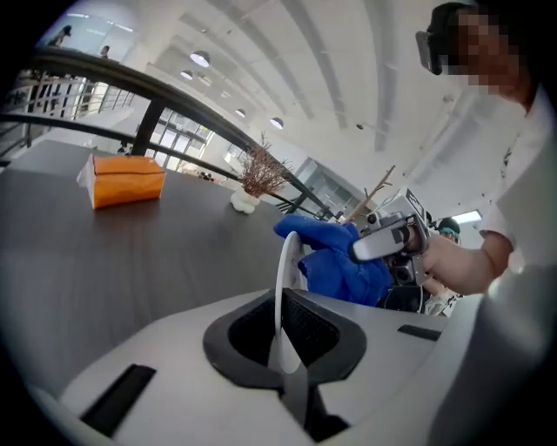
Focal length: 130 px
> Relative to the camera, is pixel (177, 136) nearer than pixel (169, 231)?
no
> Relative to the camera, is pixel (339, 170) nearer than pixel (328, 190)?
yes
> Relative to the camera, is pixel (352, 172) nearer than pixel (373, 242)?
no
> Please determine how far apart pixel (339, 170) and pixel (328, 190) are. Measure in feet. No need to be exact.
3
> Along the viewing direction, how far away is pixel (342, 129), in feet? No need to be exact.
13
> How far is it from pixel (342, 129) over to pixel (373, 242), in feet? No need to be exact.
18
